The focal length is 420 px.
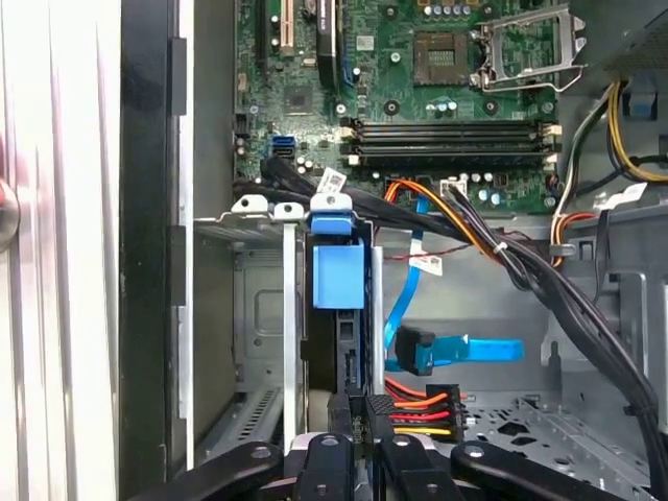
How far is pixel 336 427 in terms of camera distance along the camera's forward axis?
0.424ft

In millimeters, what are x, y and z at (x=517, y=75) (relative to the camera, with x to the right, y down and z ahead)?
(135, -131, 300)

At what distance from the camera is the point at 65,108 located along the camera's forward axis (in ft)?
1.11

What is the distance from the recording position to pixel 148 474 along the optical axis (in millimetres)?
156

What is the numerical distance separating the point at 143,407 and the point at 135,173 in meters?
0.09

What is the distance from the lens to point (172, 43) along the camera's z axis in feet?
0.53

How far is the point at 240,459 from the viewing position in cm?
10.3

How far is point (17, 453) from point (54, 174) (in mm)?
230

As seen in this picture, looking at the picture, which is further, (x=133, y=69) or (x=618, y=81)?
(x=618, y=81)

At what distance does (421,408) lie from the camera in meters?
0.18

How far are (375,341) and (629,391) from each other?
12.7 centimetres

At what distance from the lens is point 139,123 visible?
0.518 ft

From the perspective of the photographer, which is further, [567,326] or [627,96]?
[627,96]

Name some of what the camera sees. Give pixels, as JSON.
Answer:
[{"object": "power wire", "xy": [423, 408]}, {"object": "blue wire", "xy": [459, 350]}]

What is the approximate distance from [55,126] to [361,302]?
31.8 centimetres

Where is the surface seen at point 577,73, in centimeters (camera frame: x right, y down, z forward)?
(17.3, -12.7, 28.8)

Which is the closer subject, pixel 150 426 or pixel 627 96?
pixel 150 426

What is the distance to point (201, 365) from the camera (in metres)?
0.23
